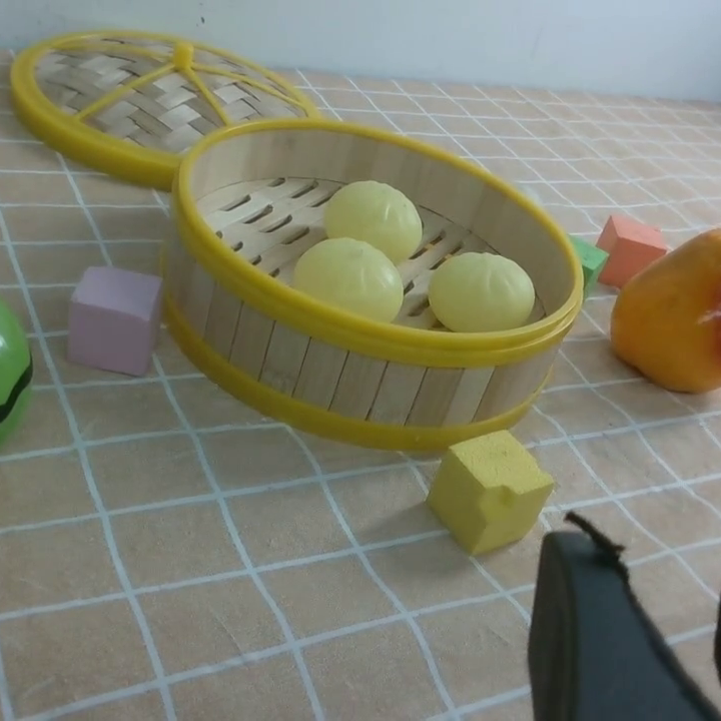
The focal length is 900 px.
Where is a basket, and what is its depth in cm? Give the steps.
Location: (369, 370)
Opposite edges: (172, 238), (565, 337)
Size in pixels = sqrt((565 - 172)^2 + (337 - 238)^2) = 405 px
Real size: about 19.7 cm
Depth = focal length * real size / size in pixels = 900 * 19.7 / 405 = 43.8 cm
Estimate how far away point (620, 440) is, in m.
0.483
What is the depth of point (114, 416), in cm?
40.3
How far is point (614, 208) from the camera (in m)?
0.737
